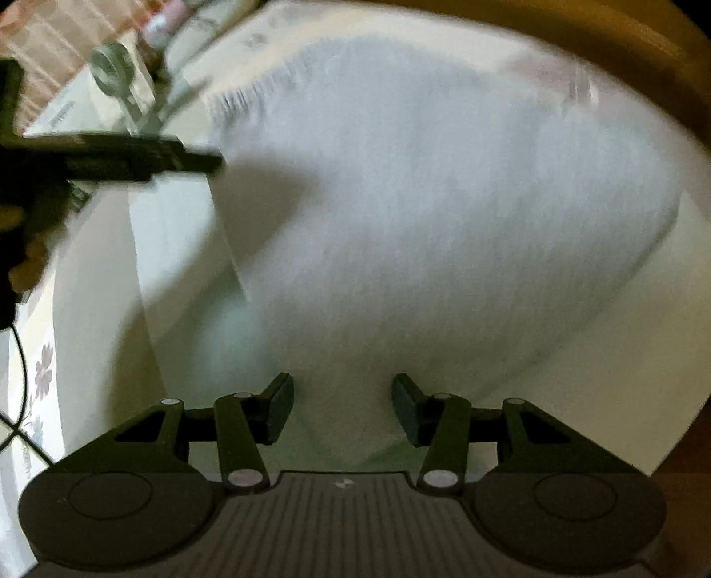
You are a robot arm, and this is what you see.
The real-world distance between the surface at column 480, row 367 and the surface at column 422, row 209 is approximately 0.09 metres.
The distance from the surface at column 165, row 91 to the surface at column 351, row 103 is 0.59 metres.
The surface at column 513, row 454 and the surface at column 375, row 357 sit about 0.10 metres from each other.
The distance from the camera to the surface at column 480, row 367 comes out to 0.14 metres.
Of the surface at column 320, row 168 and the surface at column 165, row 91, the lower depth value goes to the surface at column 320, row 168.
